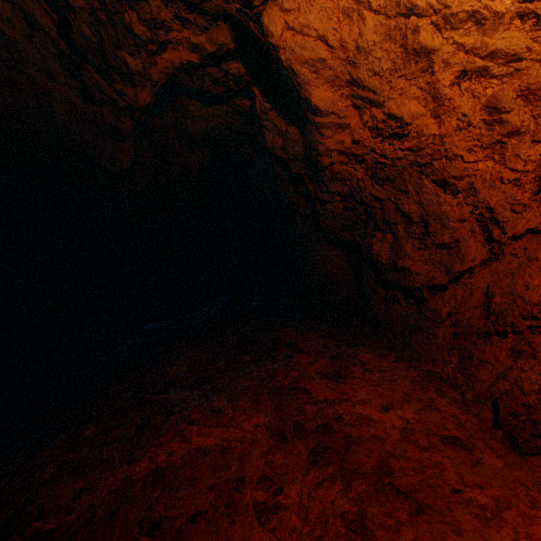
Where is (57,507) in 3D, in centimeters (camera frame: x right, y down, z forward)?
(-124, 138, 162)

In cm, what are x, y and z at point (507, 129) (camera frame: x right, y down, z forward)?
(197, -116, 236)

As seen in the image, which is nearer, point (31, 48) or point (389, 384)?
point (389, 384)

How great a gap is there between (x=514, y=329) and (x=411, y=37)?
266cm

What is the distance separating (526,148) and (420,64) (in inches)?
47.8

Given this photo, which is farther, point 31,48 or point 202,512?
point 31,48

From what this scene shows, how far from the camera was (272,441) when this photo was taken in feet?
6.48

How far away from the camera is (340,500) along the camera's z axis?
148 cm

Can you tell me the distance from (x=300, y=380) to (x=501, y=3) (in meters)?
3.34

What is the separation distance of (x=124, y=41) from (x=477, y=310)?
4.62m

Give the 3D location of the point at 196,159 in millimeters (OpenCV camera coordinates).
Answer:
(-1239, -1856, 4768)

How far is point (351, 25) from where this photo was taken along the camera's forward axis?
9.58 ft

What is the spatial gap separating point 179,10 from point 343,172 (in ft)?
8.48

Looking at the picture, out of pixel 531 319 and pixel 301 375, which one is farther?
pixel 301 375

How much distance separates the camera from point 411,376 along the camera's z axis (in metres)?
2.48

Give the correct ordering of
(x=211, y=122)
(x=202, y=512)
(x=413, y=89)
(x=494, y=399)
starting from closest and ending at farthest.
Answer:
1. (x=202, y=512)
2. (x=494, y=399)
3. (x=413, y=89)
4. (x=211, y=122)

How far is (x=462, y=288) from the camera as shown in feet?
8.53

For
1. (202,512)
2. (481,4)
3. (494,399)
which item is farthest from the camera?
(481,4)

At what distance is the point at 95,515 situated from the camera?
5.09ft

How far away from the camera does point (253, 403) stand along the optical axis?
2.32m

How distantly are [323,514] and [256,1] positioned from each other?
4.32 m

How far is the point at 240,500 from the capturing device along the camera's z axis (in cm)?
154

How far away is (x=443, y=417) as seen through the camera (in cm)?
196
